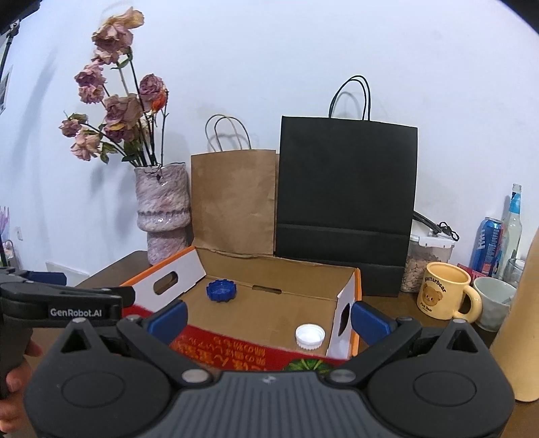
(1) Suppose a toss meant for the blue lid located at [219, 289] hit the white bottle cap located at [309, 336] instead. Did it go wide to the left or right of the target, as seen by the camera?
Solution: Right
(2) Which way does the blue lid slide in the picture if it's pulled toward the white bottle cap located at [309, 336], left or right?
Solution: Right
